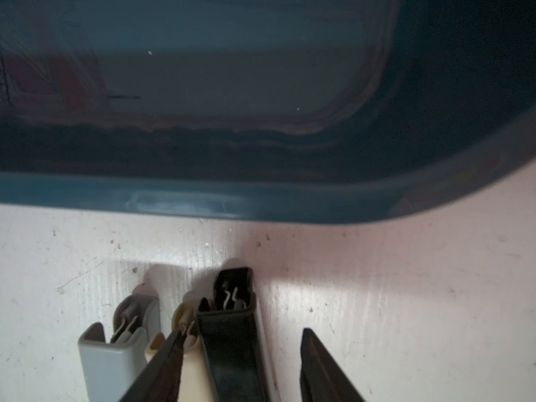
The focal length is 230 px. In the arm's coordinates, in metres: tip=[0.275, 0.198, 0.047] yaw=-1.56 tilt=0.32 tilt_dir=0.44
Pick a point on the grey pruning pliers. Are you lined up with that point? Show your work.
Grey pruning pliers: at (108, 365)
Going straight down, the gripper lands at: (248, 332)
Offset right in the picture ~ -0.066 m
Offset up in the picture ~ -0.022 m
Picture right, in the arm's axes = (cos(yaw), sin(yaw)) = (cos(-1.56), sin(-1.56)) = (0.011, -1.000)
Picture up, in the arm's axes = (-sin(yaw), cos(yaw)) = (1.000, 0.011)
Move = offset right * picture right + offset up * picture up = -0.066 * (0.011, -1.000) + (-0.022) * (1.000, 0.011) = (-0.023, 0.066) m
New position = tip + move = (0.275, 0.198) + (-0.023, 0.066) = (0.252, 0.264) m
Length of the move = sqrt((-0.023)**2 + 0.066**2) = 0.070 m
Lined up (within 0.02 m)? 0.070 >= 0.02, so no
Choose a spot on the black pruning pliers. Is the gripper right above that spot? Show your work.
Black pruning pliers: at (235, 365)
Going straight down, the gripper lands at: (248, 332)
Offset right in the picture ~ -0.006 m
Offset up in the picture ~ -0.016 m
Picture right, in the arm's axes = (cos(yaw), sin(yaw)) = (cos(-1.56), sin(-1.56)) = (0.011, -1.000)
Picture up, in the arm's axes = (-sin(yaw), cos(yaw)) = (1.000, 0.011)
Move = offset right * picture right + offset up * picture up = -0.006 * (0.011, -1.000) + (-0.016) * (1.000, 0.011) = (-0.016, 0.006) m
New position = tip + move = (0.275, 0.198) + (-0.016, 0.006) = (0.259, 0.204) m
Length of the move = sqrt((-0.016)**2 + 0.006**2) = 0.017 m
Lined up (within 0.02 m)? 0.017 < 0.02, so yes
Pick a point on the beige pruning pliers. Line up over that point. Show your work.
Beige pruning pliers: at (190, 380)
Going straight down, the gripper lands at: (248, 332)
Offset right in the picture ~ -0.027 m
Offset up in the picture ~ -0.026 m
Picture right, in the arm's axes = (cos(yaw), sin(yaw)) = (cos(-1.56), sin(-1.56)) = (0.011, -1.000)
Picture up, in the arm's axes = (-sin(yaw), cos(yaw)) = (1.000, 0.011)
Move = offset right * picture right + offset up * picture up = -0.027 * (0.011, -1.000) + (-0.026) * (1.000, 0.011) = (-0.026, 0.027) m
New position = tip + move = (0.275, 0.198) + (-0.026, 0.027) = (0.249, 0.225) m
Length of the move = sqrt((-0.026)**2 + 0.027**2) = 0.037 m
Already lined up (within 0.02 m)? 0.037 >= 0.02, so no
